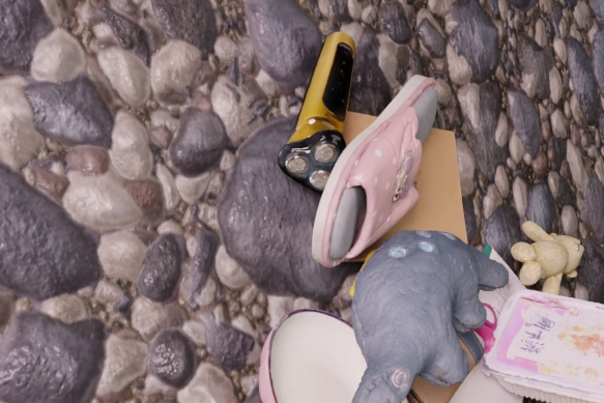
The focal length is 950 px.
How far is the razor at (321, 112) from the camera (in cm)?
87.2
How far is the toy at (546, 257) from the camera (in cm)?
116.7
